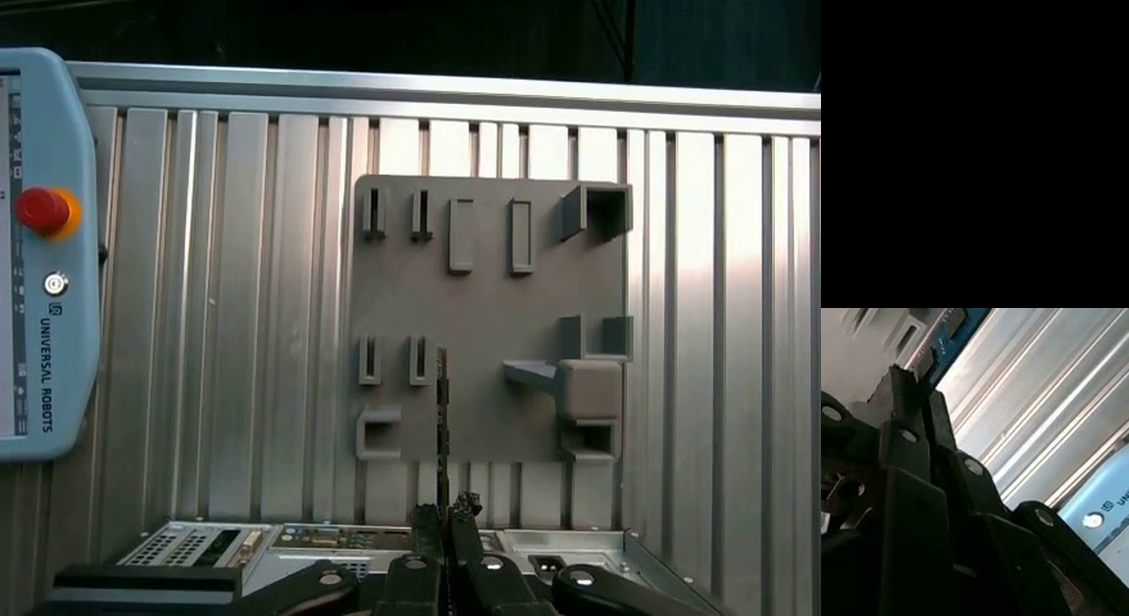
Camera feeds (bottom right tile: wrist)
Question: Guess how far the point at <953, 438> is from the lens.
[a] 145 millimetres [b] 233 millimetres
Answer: [a]

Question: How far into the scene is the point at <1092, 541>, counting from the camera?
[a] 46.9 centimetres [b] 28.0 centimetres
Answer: [a]

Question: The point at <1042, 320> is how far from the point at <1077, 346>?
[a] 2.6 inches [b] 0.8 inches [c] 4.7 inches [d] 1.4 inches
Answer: [d]

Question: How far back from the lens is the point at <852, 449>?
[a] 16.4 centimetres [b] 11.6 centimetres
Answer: [b]

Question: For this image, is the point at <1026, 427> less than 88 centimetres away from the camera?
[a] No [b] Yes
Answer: [b]

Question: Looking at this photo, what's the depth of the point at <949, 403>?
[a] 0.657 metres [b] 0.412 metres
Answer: [b]

